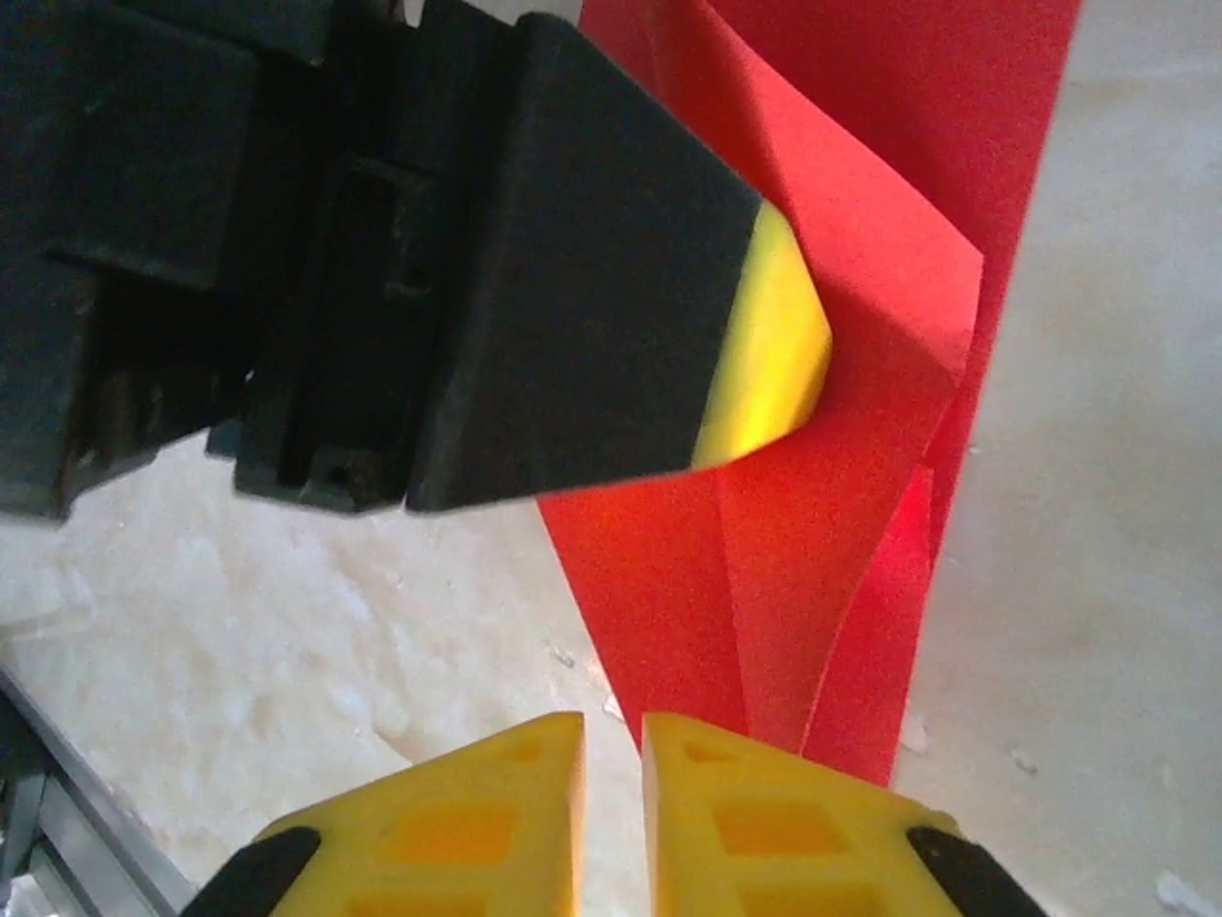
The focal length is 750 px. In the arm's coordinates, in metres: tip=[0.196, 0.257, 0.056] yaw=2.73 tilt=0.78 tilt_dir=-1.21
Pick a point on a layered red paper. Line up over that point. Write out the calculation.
Layered red paper: pixel (753, 591)
Spot straight below the gripper: (762, 685)
Error right in the picture ≈ -0.002 m
Error up in the picture ≈ 0.017 m
Picture right, in the arm's axes = (cos(yaw), sin(yaw)) = (cos(2.73), sin(2.73)) = (-0.916, 0.400)
Picture up, in the arm's axes = (-sin(yaw), cos(yaw)) = (-0.400, -0.916)
Move = error right * picture right + error up * picture up = -0.002 * (-0.916, 0.400) + 0.017 * (-0.400, -0.916) = (-0.005, -0.016) m
Target = tip + move = (0.196, 0.257) + (-0.005, -0.016) = (0.191, 0.241) m
Length of the move = sqrt((-0.005)^2 + (-0.016)^2) = 0.017 m
Already lined up (within 0.02 m)? 0.017 < 0.02, so yes
